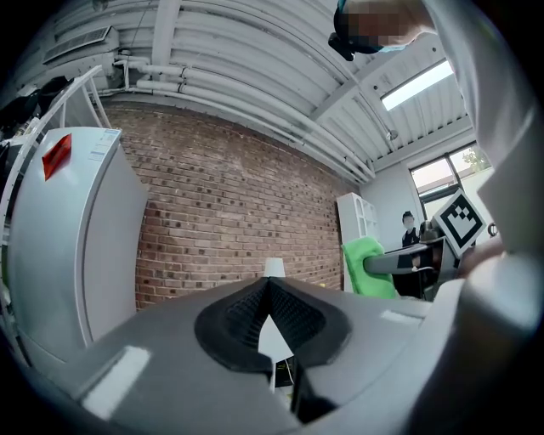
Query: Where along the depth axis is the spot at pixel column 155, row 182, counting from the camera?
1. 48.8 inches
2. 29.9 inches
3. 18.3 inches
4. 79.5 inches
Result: 2. 29.9 inches
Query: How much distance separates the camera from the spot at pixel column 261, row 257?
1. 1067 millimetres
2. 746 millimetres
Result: 1. 1067 millimetres
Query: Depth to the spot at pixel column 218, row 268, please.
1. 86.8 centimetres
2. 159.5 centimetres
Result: 1. 86.8 centimetres
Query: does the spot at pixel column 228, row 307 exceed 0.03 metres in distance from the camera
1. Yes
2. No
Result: 1. Yes
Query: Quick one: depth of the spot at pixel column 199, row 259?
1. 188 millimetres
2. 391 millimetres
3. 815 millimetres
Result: 3. 815 millimetres
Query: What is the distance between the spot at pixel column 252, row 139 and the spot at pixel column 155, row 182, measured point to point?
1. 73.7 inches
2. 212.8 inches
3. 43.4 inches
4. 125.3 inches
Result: 3. 43.4 inches
